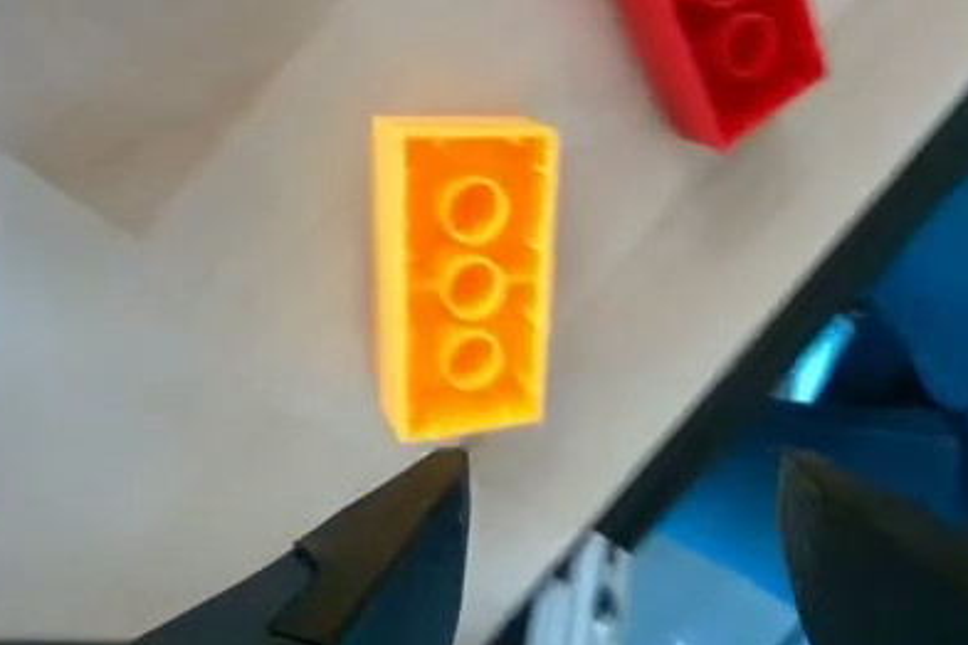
<question>If a tool sweeps the red block at (707, 11) leftward in the camera image, does the red block at (707, 11) get closer to the orange block at (467, 310)?</question>
<answer>yes</answer>
<question>If the photo were rotated 90 degrees clockwise, which would be further right: the orange block at (467, 310) or the red block at (707, 11)?</question>
<answer>the red block</answer>
<question>Sliding a ruler held flat across the picture from its top edge downward, which of the orange block at (467, 310) or the red block at (707, 11) does the ruler reach first?</question>
<answer>the red block</answer>
<question>If the orange block at (467, 310) slid into the red block at (707, 11), which way would the red block at (707, 11) get knocked from the camera's view, right or left?</question>
<answer>right</answer>
